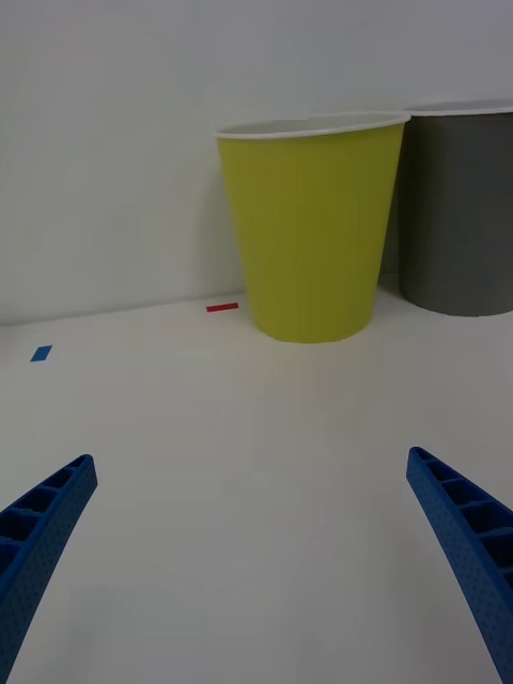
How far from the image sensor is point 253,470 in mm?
341

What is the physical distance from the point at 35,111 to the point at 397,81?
0.450 meters

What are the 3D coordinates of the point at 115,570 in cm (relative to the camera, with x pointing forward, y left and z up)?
(28.0, 9.3, -15.2)

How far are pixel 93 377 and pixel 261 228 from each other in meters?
0.253

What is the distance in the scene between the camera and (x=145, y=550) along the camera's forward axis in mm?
290

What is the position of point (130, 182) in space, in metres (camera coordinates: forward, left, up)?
(0.549, 0.163, 0.213)

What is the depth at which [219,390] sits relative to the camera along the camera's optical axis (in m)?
0.437

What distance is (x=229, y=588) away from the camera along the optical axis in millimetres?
262

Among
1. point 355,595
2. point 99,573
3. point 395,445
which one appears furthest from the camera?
point 395,445

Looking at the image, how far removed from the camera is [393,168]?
423 mm

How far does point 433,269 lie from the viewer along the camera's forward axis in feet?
1.674

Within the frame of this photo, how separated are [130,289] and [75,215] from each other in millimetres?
123

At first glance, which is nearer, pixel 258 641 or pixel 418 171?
pixel 258 641

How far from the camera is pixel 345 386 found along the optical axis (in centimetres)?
42.2

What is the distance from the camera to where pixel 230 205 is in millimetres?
469

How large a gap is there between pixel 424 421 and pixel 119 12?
541 mm

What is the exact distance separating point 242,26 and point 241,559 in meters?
0.553

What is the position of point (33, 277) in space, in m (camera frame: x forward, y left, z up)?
(0.594, 0.315, 0.095)

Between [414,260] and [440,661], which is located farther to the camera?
[414,260]

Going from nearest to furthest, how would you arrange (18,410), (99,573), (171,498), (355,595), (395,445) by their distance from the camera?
(355,595) < (99,573) < (171,498) < (395,445) < (18,410)

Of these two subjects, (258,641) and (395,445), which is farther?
(395,445)

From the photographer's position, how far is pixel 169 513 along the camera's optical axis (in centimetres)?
31.4

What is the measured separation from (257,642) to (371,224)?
0.374m
